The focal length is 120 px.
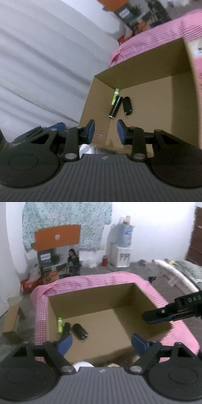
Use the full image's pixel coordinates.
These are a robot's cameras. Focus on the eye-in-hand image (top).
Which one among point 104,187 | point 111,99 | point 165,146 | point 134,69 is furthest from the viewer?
point 111,99

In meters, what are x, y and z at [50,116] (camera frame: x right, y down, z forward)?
(-0.534, 0.172, 1.145)

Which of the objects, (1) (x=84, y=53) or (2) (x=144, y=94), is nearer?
(2) (x=144, y=94)

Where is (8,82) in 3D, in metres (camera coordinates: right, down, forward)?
(-0.928, -0.167, 0.879)

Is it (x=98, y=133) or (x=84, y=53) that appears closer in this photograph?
(x=98, y=133)

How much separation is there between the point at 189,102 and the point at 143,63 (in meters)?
0.17

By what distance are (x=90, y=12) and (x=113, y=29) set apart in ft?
1.39

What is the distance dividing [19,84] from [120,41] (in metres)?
1.36

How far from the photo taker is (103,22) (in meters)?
1.34

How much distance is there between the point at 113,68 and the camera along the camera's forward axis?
364 mm

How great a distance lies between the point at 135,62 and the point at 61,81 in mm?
1096

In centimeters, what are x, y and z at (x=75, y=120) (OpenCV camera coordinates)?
(-29.2, 21.9, 131.5)

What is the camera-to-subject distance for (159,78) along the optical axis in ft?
1.09

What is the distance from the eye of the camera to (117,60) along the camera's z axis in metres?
0.57

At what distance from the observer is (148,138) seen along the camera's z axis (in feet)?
0.29

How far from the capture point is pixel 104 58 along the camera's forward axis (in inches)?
61.58

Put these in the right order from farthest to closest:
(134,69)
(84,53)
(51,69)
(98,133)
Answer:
(84,53) > (51,69) > (98,133) > (134,69)

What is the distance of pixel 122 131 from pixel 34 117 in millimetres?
1181

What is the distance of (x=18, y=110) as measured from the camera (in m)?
0.94

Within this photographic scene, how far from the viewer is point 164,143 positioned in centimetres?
6.5

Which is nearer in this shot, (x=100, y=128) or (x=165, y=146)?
(x=165, y=146)

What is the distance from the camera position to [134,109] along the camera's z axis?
371mm

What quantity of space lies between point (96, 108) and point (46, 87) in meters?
0.95
